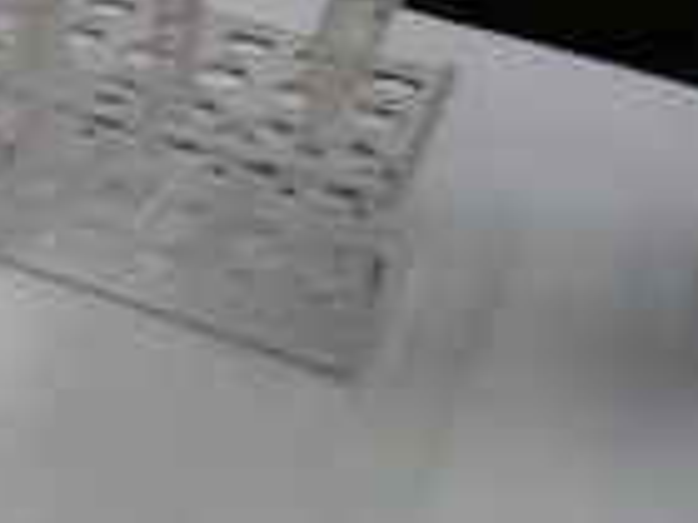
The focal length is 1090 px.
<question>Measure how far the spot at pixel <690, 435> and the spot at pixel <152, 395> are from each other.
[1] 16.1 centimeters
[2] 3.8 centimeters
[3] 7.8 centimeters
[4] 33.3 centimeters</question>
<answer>[1]</answer>
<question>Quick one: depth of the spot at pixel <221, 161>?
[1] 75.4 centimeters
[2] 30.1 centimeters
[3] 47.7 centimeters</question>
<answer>[2]</answer>
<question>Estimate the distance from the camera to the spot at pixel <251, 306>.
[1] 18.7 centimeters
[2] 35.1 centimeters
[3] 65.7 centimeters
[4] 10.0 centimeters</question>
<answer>[2]</answer>
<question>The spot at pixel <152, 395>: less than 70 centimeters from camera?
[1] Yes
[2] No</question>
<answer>[1]</answer>
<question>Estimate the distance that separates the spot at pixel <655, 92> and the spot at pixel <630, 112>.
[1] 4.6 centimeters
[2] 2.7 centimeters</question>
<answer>[2]</answer>
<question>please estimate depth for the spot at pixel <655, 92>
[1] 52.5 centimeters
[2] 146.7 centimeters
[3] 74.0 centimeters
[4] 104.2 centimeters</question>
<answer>[1]</answer>
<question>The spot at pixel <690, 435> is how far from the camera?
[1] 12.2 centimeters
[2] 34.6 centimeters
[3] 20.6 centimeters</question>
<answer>[2]</answer>
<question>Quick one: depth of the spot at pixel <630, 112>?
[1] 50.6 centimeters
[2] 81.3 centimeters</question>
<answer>[1]</answer>
